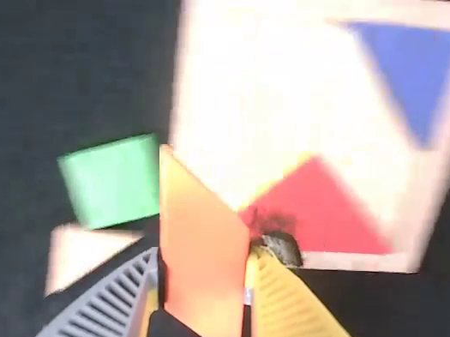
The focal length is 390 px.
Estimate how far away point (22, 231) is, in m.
0.185
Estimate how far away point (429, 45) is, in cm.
15.6
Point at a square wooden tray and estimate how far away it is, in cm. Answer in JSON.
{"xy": [201, 77], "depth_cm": 15.9}
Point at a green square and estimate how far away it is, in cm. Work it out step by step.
Pixel: (111, 180)
Endpoints: (105, 144), (124, 221)
Span in the image = sqrt((124 - 105)^2 + (221 - 144)^2) = 79 px
Physical span ≈ 3.5 cm
Depth = focal length * physical span / span in the image = 390 * 3.5 / 79 = 17.3 cm
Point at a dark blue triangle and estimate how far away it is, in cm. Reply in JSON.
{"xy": [415, 69], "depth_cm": 15.9}
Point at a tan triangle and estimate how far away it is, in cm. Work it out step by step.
Pixel: (81, 252)
Endpoints: (67, 224), (95, 267)
Span in the image = sqrt((95 - 67)^2 + (267 - 224)^2) = 51 px
Physical span ≈ 2.4 cm
Depth = focal length * physical span / span in the image = 390 * 2.4 / 51 = 18.4 cm
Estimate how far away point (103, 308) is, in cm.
9.7
